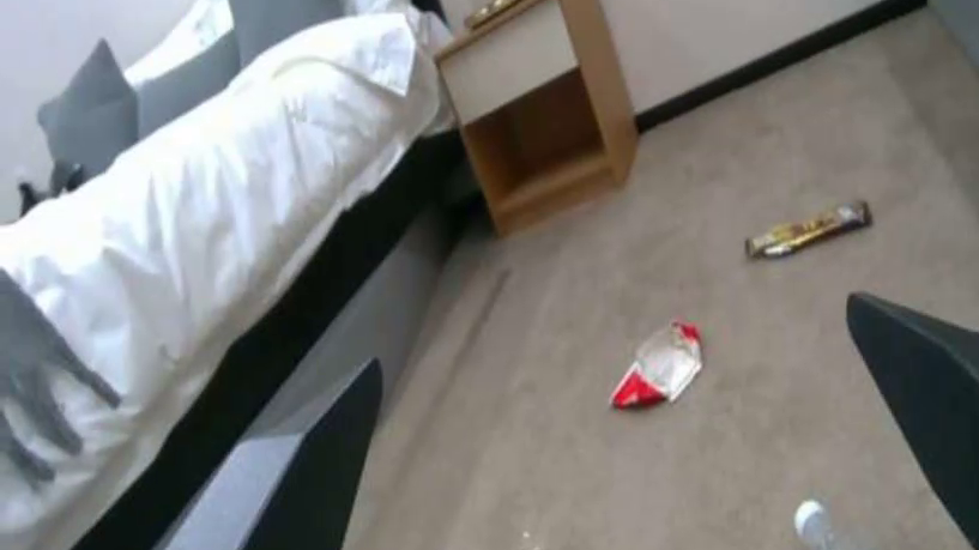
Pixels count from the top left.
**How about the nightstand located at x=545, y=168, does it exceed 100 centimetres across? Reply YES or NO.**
NO.

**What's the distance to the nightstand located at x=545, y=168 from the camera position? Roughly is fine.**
It's about 1.77 metres away.

